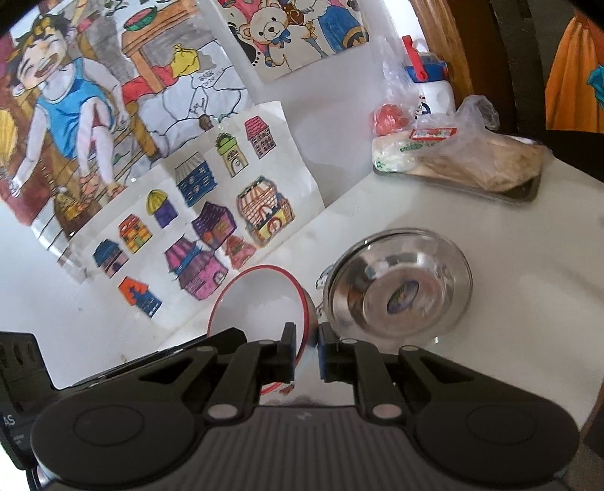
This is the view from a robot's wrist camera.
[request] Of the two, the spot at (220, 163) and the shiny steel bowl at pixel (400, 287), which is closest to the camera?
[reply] The shiny steel bowl at pixel (400, 287)
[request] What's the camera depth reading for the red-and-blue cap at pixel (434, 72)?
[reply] 15 inches
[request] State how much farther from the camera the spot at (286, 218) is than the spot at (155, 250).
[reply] 4 inches
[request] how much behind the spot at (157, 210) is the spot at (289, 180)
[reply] 4 inches
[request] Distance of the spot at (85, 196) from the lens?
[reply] 11 inches
